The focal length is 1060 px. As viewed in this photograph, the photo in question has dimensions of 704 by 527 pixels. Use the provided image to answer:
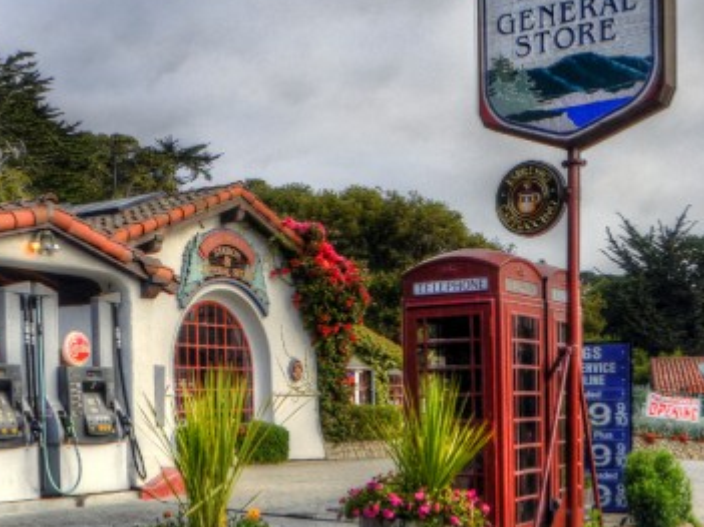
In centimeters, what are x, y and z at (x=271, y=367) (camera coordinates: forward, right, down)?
(1961, -149, 194)

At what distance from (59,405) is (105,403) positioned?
0.62 m

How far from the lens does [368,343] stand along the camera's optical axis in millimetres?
24635

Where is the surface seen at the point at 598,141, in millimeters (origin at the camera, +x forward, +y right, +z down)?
(9601, 2211, -1093)

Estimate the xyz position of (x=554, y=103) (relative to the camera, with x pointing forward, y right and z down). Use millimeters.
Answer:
(9785, 1848, -1460)

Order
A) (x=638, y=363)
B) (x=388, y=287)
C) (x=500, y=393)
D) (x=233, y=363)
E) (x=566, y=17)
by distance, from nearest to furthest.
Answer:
(x=500, y=393) < (x=566, y=17) < (x=233, y=363) < (x=388, y=287) < (x=638, y=363)

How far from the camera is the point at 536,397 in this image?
29.5 ft

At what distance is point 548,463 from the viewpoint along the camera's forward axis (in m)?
8.88

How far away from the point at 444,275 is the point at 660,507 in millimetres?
3347

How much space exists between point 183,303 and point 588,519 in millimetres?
9798

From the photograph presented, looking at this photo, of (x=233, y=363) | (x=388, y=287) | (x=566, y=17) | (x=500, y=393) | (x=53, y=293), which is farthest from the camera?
(x=388, y=287)

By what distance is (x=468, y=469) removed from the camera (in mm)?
8547

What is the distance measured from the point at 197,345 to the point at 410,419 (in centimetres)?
1093

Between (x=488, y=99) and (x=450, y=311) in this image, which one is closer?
(x=450, y=311)

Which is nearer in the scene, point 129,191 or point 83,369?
point 83,369

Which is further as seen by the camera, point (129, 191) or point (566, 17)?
point (129, 191)

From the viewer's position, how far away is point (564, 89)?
976 centimetres

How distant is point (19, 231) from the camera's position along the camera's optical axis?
11.7 meters

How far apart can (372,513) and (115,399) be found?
6.15 metres

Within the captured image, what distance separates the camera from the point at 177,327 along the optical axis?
17814mm

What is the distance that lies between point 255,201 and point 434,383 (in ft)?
39.0

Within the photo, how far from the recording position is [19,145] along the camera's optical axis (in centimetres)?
4388

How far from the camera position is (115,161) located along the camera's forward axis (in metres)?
46.7
